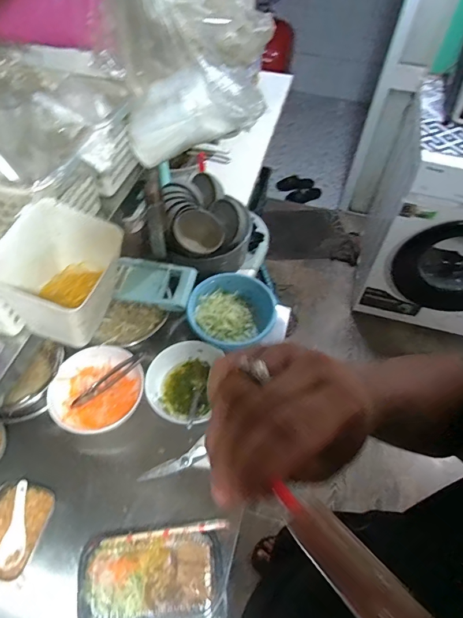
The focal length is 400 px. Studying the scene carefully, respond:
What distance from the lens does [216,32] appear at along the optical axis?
554 mm

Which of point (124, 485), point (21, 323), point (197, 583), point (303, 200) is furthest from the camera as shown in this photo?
point (303, 200)

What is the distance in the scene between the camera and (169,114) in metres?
0.58

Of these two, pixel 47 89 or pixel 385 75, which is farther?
pixel 385 75

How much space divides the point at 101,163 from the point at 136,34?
193mm

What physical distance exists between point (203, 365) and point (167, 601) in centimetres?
40.8

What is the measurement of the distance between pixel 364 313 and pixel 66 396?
154.0 centimetres

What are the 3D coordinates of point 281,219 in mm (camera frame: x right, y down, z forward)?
(307, -552, 2459)

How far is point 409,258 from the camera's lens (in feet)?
5.44

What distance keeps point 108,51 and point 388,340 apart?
1.76 m

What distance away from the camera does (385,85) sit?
1847 millimetres

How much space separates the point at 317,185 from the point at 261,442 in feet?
8.70

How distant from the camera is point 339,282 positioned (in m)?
2.00

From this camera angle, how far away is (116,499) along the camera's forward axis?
0.76 metres

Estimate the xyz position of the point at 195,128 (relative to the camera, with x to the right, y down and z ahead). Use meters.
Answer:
(-0.053, -0.266, 0.589)

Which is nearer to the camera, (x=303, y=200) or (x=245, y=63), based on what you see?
(x=245, y=63)

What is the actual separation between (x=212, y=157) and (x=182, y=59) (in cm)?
69.0

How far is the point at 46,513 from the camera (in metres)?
0.68

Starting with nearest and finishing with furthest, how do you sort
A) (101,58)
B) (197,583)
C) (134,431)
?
(101,58)
(197,583)
(134,431)

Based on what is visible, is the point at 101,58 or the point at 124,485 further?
the point at 124,485

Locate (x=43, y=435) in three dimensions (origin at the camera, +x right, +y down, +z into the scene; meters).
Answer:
(-0.368, 0.246, 0.780)

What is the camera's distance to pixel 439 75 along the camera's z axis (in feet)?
5.34

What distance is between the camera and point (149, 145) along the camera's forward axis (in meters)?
0.62
